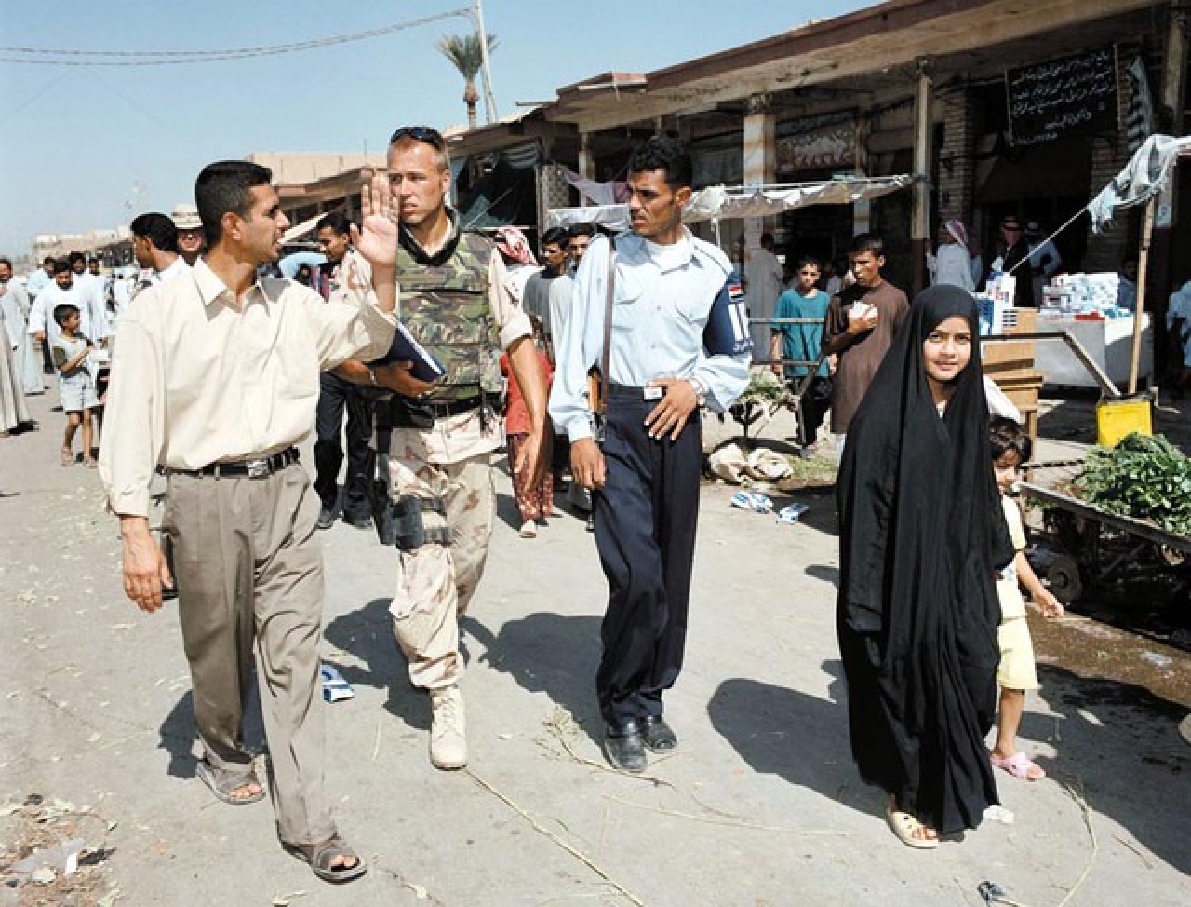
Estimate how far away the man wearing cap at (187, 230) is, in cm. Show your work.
Edge pixels: (180, 204), (195, 263)
True size ≈ 30.8 cm
Size in pixels = √((195 - 180)² + (263 - 204)²) = 61 px
Focal length ≈ 1030 px
Distance = focal length · true size / size in pixels = 1030 · 30.8 / 61 = 520.1 cm
